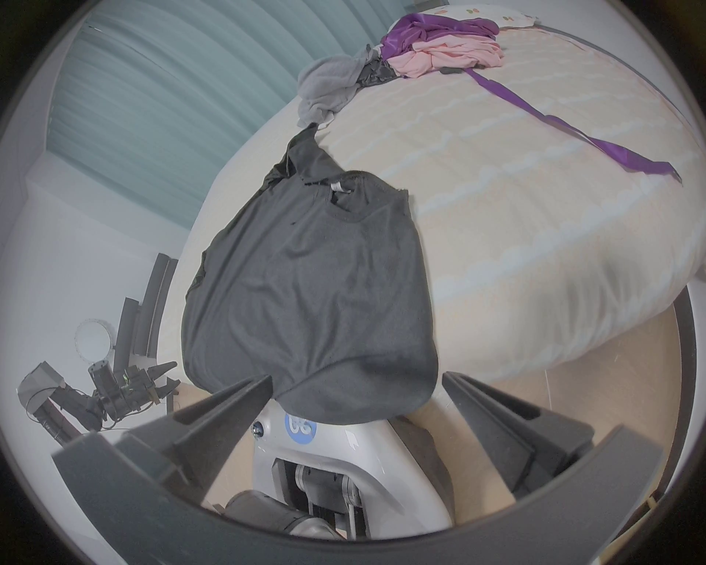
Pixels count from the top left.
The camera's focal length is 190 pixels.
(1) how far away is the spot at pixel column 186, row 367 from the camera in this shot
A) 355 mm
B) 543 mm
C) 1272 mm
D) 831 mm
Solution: A)
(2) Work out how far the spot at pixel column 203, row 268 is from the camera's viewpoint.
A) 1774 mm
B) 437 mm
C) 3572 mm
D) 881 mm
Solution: B)
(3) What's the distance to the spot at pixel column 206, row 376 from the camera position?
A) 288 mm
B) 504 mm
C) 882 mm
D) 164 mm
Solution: A)
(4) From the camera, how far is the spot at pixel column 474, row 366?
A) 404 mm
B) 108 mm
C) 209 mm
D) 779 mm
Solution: B)
